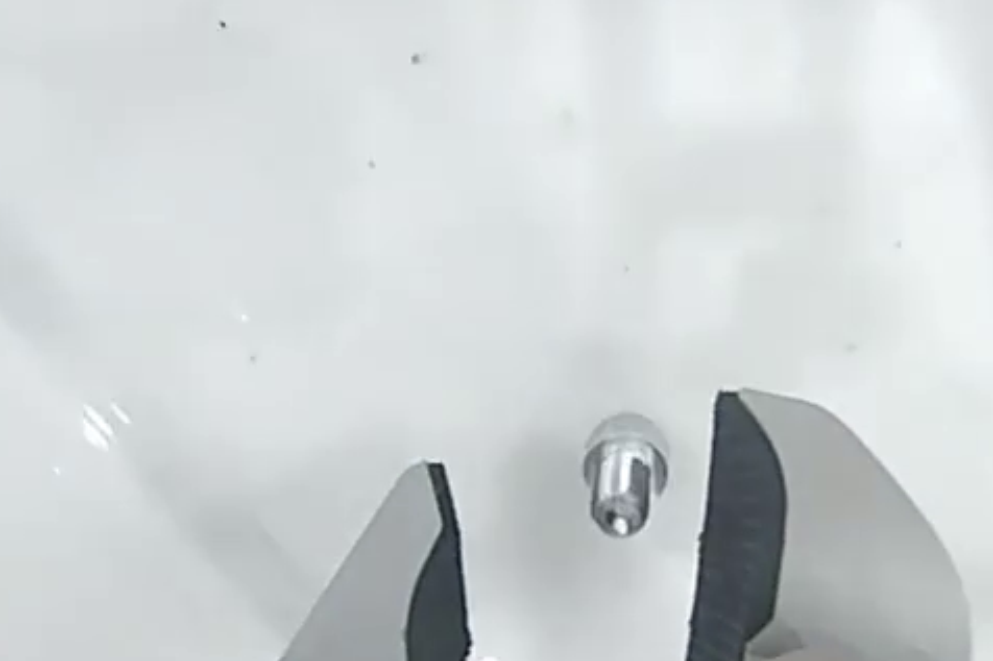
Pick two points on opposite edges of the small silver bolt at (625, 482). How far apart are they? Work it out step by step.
True span: about 1.8 cm
Endpoints: (625, 415), (625, 536)
Apparent span = 536 - 415 = 121 px
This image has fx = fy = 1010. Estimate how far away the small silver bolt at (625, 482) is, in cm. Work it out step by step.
Distance from the camera = focal length * true span / apparent span = 1010 * 1.8 / 121 = 15.0 cm
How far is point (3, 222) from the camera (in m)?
0.143
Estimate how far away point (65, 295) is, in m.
0.148
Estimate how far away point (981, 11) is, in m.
0.125
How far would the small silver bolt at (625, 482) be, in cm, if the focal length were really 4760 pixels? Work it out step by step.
Distance from the camera = focal length * true span / apparent span = 4760 * 1.8 / 121 = 70.8 cm
